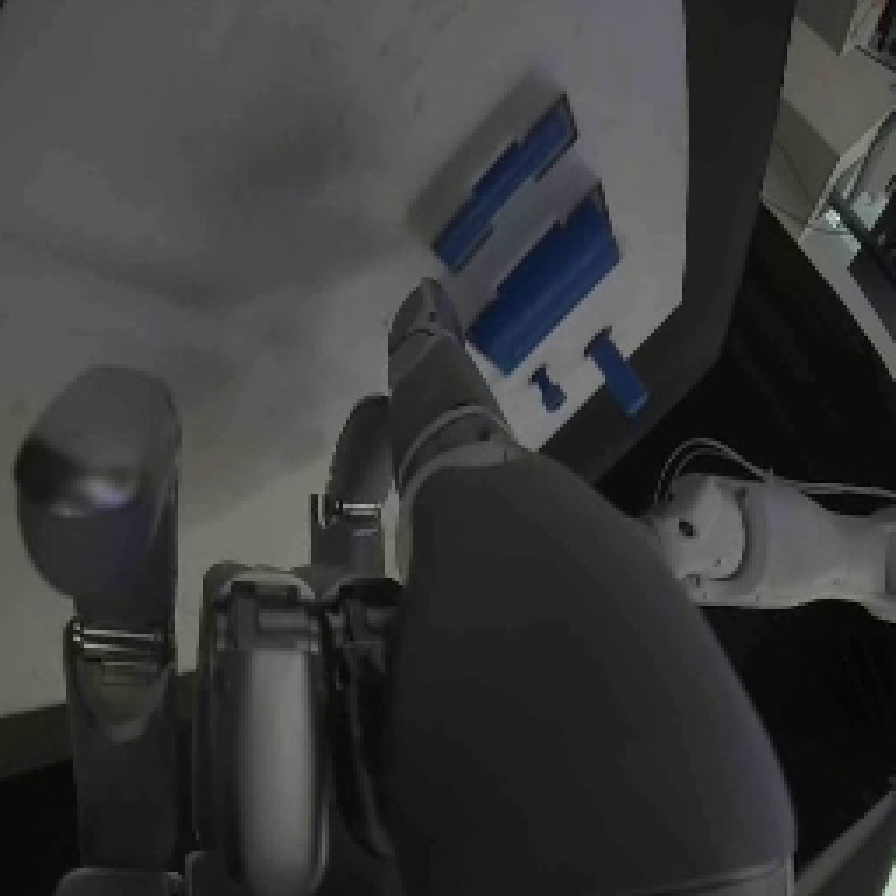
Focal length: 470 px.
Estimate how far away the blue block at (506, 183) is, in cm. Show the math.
Actual size ≈ 5.4 cm
Endpoints: (441, 256), (570, 113)
Apparent size = √((570 − 441)² + (256 − 113)²) = 193 px
Depth = focal length × actual size ÷ apparent size = 470 × 5.4 ÷ 193 = 13.2 cm
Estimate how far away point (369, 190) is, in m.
0.117
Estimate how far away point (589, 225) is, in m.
0.145
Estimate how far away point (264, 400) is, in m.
0.154
